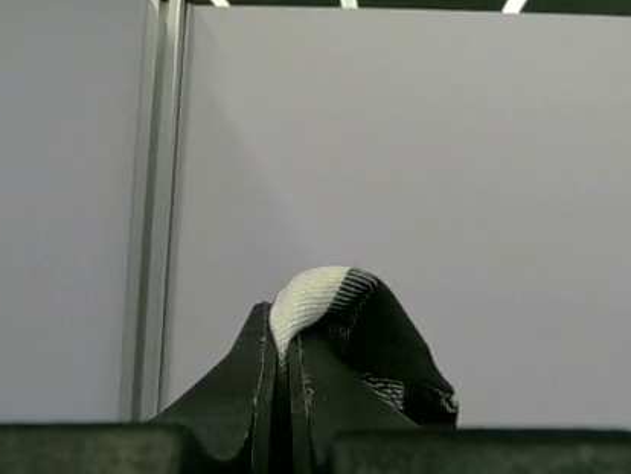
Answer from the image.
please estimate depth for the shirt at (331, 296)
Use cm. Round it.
12 cm
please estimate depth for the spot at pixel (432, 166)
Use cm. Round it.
49 cm
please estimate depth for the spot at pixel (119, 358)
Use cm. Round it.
48 cm
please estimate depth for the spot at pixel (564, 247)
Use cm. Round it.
48 cm
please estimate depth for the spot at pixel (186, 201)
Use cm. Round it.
51 cm
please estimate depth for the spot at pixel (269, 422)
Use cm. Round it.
8 cm
